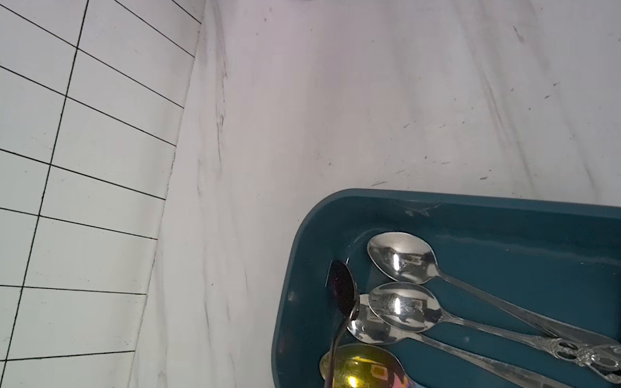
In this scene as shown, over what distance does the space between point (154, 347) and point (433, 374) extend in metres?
0.33

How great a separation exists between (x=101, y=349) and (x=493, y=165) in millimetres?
485

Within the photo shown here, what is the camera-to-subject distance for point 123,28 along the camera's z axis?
0.48m

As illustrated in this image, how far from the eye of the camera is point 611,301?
20.2 centimetres

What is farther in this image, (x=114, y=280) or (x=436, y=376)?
(x=114, y=280)

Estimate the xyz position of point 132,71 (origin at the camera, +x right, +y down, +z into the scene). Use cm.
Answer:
(-23.4, -14.6, 48.5)

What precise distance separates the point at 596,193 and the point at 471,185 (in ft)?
0.24

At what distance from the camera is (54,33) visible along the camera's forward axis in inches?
16.43

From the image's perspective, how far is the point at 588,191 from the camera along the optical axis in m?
0.23

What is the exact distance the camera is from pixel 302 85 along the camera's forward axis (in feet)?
1.25

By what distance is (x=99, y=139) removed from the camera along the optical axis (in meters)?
0.45

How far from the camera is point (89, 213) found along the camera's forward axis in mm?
437

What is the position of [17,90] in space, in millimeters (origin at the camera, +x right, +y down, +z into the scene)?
(-311, -100, 389)

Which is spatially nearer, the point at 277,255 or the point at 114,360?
the point at 277,255

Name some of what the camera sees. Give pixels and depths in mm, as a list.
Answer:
- thin dark spoon (343, 292): 278 mm

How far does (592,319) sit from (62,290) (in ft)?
1.66

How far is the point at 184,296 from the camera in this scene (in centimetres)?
40.5

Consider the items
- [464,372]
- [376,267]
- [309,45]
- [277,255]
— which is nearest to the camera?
[464,372]
